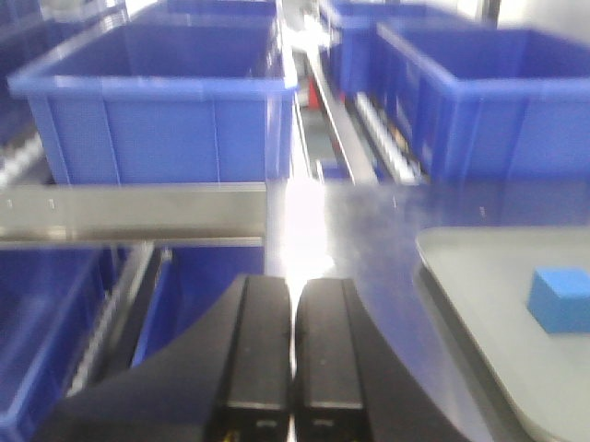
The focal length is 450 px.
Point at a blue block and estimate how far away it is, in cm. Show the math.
Location: (560, 292)
Endpoints: (559, 268), (559, 332)
Apparent span = 332 - 268 = 64 px
Real span ~ 4.6 cm
Depth = focal length * real span / apparent span = 450 * 4.6 / 64 = 32.3 cm
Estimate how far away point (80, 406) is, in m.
0.060
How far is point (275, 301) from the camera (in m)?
0.105
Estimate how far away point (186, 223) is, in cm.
64.9
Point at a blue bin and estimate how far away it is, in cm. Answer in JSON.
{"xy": [494, 101], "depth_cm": 58.8}
